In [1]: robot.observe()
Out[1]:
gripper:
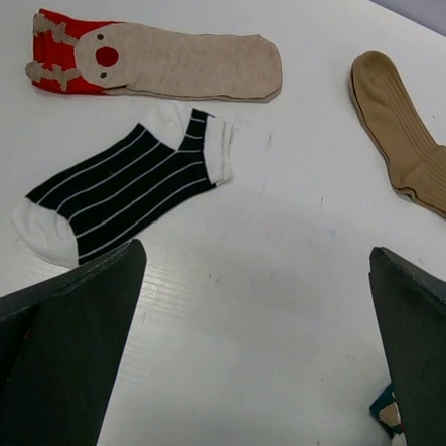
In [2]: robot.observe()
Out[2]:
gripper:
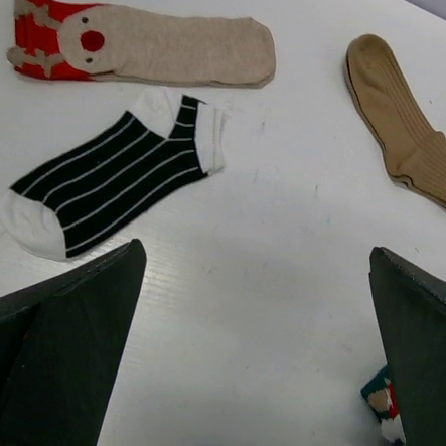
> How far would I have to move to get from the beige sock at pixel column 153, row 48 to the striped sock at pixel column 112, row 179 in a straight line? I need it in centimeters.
distance from the beige sock at pixel column 153, row 48 to the striped sock at pixel column 112, row 179 is roughly 14 centimeters
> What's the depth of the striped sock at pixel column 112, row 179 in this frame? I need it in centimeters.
In this image, the depth of the striped sock at pixel column 112, row 179 is roughly 34 centimeters.
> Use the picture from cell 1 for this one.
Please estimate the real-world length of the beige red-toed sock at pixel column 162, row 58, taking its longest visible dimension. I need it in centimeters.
From one end to the other, the beige red-toed sock at pixel column 162, row 58 is roughly 24 centimeters.
